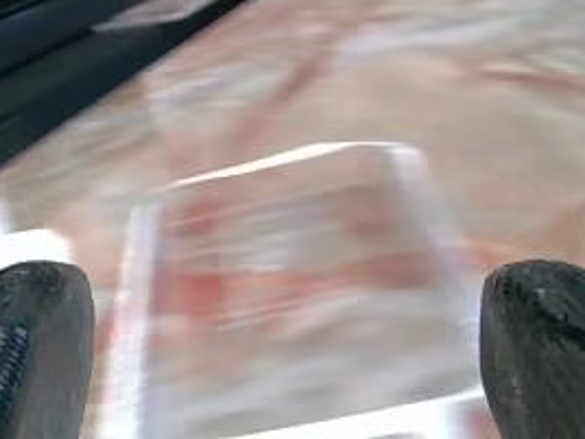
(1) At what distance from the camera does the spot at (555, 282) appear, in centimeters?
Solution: Maybe 9.1 centimeters.
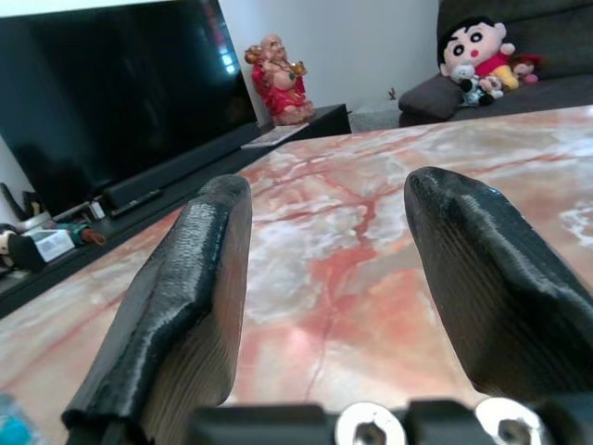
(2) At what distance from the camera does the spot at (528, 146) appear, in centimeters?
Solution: Maybe 44.3 centimeters.
